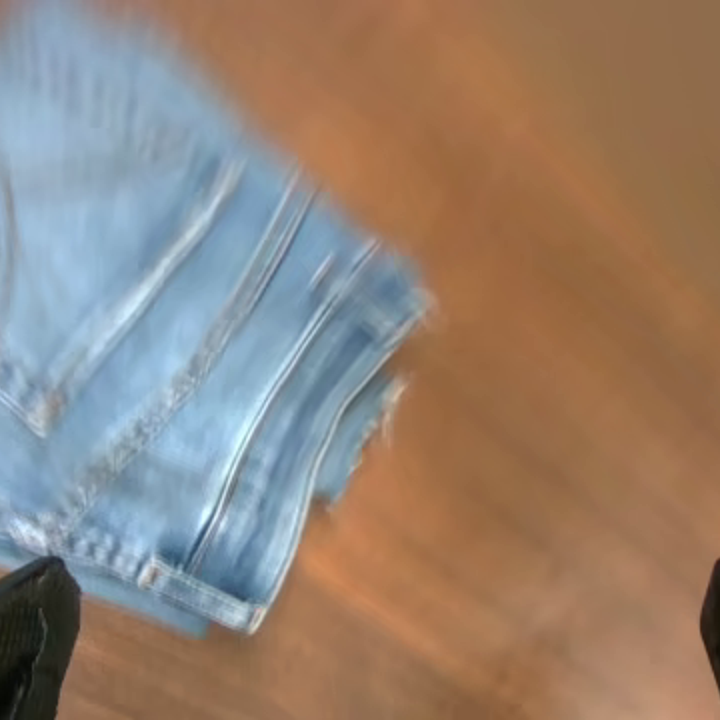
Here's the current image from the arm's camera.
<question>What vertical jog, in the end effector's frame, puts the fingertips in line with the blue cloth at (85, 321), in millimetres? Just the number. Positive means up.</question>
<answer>-41</answer>
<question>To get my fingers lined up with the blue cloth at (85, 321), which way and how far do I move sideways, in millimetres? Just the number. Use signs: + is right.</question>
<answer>-141</answer>
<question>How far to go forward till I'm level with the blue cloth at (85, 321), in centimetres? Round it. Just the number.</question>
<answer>20</answer>
